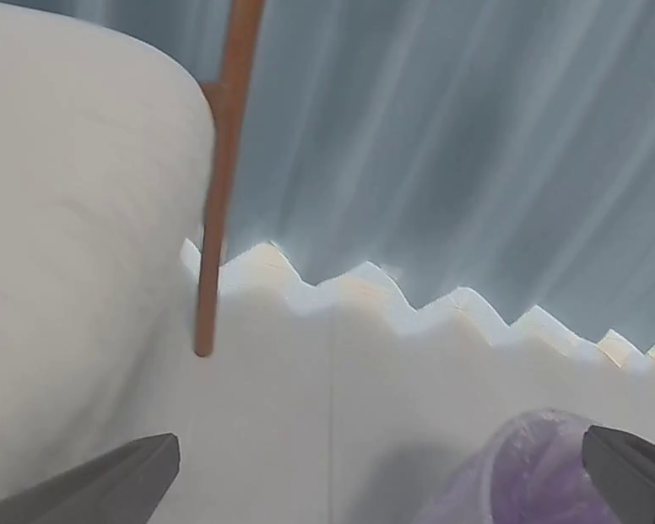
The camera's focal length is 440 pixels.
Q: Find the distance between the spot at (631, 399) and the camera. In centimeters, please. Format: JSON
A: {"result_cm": 79.9}
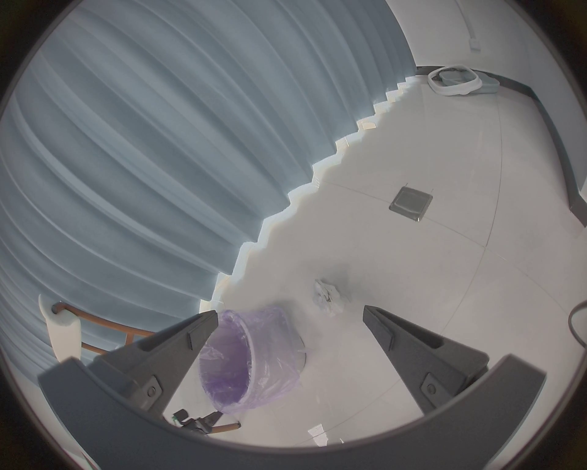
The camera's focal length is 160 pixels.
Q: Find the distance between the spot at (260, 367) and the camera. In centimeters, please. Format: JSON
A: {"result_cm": 24.1}
